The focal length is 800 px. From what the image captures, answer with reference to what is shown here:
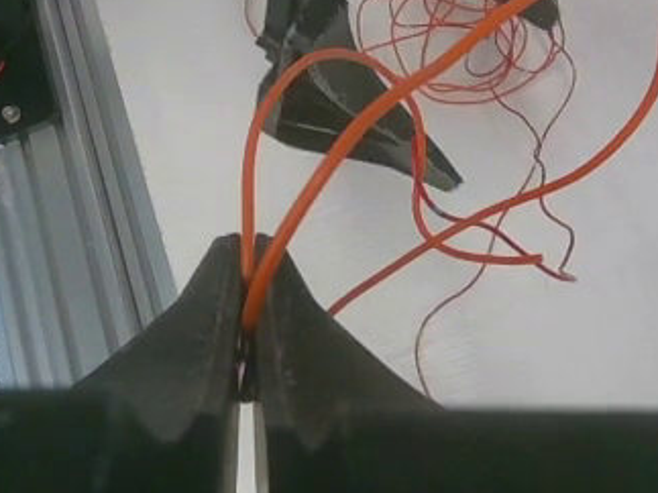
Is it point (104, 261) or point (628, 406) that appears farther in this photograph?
point (104, 261)

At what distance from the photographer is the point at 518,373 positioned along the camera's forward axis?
509 mm

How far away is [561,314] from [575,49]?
0.180 m

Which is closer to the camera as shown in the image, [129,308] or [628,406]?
[628,406]

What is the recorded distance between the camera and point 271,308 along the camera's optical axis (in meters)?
0.108

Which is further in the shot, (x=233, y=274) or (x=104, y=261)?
(x=104, y=261)

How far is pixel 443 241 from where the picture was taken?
0.529m

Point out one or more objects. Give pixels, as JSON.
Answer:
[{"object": "densest knot", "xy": [453, 41]}]

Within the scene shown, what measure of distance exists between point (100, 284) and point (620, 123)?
1.206ft

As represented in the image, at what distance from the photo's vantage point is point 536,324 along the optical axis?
513 mm

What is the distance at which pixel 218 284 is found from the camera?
0.386 ft

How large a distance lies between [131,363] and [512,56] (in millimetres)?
507

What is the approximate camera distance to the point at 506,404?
0.506 m

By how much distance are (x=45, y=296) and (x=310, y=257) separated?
19.4cm

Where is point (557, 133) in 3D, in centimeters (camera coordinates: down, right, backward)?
(-7.6, 15.0, -53.6)

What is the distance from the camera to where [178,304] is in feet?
0.357

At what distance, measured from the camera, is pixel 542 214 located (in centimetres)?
52.7

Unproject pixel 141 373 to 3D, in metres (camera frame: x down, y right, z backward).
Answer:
(0.013, -0.020, -0.084)
